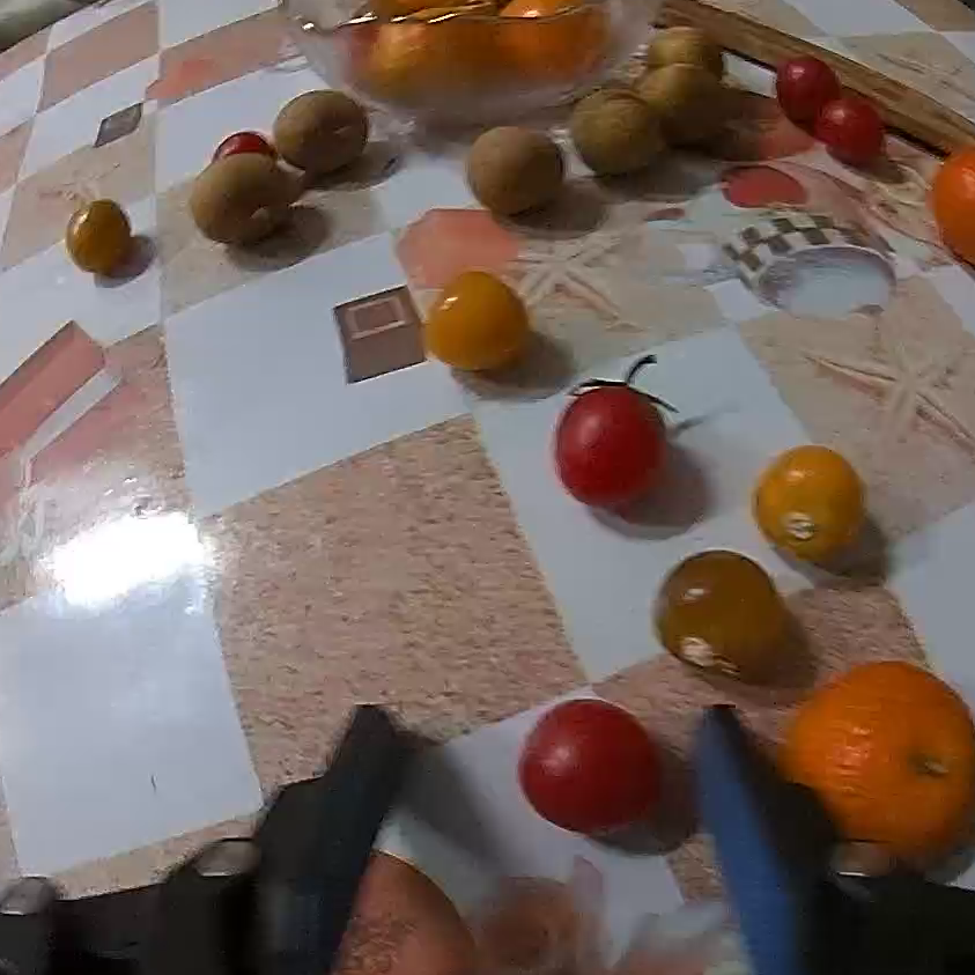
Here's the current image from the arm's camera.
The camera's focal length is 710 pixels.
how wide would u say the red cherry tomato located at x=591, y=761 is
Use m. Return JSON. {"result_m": 0.022}
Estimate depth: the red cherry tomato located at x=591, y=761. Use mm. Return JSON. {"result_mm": 106}
